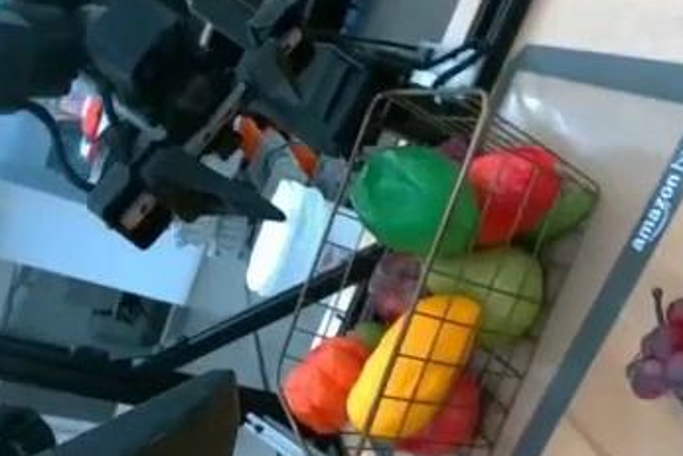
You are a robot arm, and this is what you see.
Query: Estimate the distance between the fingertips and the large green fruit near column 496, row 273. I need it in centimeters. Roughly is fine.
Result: I'd put it at 32 centimeters.
